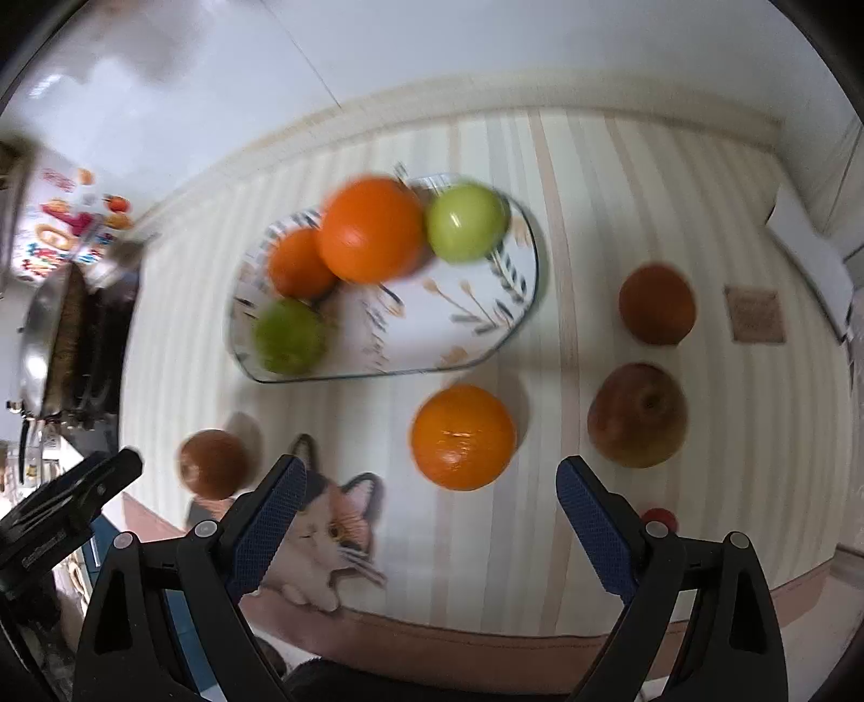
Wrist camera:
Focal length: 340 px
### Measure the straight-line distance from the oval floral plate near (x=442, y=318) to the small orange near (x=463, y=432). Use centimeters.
approx 9.2 cm

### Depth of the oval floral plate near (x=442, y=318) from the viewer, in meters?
I'd estimate 0.238 m.

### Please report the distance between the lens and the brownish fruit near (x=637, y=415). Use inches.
6.0 in from the camera.

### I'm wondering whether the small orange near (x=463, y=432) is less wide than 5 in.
Yep.

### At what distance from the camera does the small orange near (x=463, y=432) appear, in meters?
0.181 m or so.

